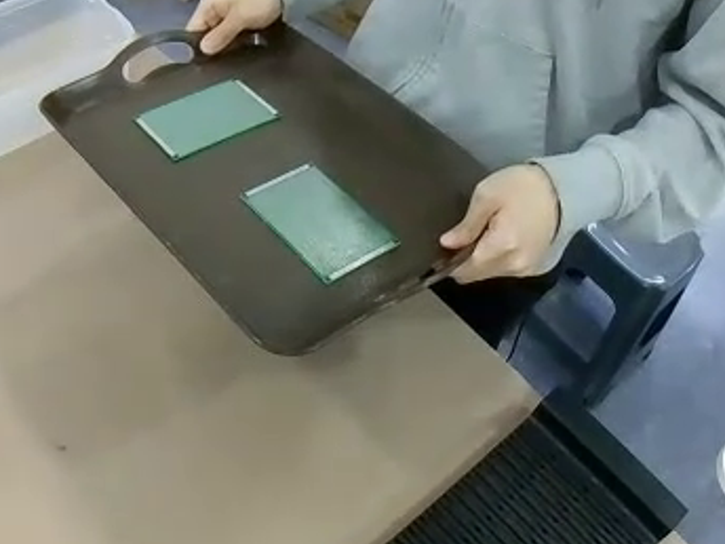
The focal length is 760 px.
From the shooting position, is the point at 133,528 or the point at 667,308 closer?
the point at 133,528

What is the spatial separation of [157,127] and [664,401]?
1.576 m

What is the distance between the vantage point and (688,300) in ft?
6.744

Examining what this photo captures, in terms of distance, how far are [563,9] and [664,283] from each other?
1.063 metres

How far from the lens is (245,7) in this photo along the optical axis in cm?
76.9

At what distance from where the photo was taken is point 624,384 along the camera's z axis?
1852 mm

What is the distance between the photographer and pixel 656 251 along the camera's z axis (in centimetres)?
159.9

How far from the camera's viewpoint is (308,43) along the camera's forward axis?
80.5cm

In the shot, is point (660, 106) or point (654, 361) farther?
point (654, 361)

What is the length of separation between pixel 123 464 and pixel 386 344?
28.9 cm

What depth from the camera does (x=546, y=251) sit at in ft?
2.084

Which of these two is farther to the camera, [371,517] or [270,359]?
[270,359]

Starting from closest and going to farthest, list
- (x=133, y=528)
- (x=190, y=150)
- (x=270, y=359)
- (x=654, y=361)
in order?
(x=133, y=528) → (x=190, y=150) → (x=270, y=359) → (x=654, y=361)

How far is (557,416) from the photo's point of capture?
702 millimetres

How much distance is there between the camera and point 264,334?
21.31 inches

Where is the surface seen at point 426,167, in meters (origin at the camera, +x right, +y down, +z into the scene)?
(0.060, -0.098, 0.698)

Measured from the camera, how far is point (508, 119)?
71.7 centimetres

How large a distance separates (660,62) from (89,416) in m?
0.632

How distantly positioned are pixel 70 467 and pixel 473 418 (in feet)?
1.281

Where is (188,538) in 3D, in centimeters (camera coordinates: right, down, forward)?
(-15.1, 23.1, 61.7)

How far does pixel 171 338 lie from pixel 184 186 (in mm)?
176

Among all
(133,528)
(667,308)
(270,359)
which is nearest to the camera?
(133,528)

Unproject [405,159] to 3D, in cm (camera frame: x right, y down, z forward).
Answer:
(4.1, -10.6, 70.1)
